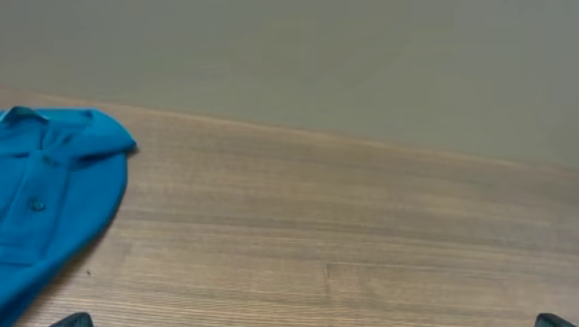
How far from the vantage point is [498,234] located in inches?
18.63

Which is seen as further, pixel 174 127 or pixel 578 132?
pixel 578 132

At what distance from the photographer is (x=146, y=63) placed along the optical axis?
0.586 meters

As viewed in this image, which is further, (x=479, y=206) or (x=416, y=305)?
(x=479, y=206)

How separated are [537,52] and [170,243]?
52.9 centimetres

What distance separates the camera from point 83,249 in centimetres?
35.7

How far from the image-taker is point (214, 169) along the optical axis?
0.497 metres

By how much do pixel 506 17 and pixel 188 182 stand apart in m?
0.448

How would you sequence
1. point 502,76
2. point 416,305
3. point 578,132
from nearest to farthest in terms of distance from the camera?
point 416,305 < point 502,76 < point 578,132

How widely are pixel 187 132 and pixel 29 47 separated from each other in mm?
221

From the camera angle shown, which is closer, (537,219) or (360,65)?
(537,219)

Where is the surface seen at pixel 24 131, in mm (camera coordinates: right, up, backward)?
(-279, 34, -486)

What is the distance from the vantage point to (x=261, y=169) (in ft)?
1.686

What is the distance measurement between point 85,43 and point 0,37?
9.9cm

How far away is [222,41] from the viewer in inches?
22.62

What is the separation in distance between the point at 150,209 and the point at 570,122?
23.64 inches

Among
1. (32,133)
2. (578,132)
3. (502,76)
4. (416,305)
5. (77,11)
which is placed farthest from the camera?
(578,132)

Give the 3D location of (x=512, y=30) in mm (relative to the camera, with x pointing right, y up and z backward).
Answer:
(293, 174, -571)

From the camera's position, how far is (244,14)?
557 mm

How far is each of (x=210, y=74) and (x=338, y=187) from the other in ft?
0.757

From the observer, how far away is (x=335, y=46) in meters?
0.578

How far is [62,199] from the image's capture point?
0.390 meters

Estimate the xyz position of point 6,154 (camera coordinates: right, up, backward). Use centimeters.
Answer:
(-26.5, 0.8, -43.2)
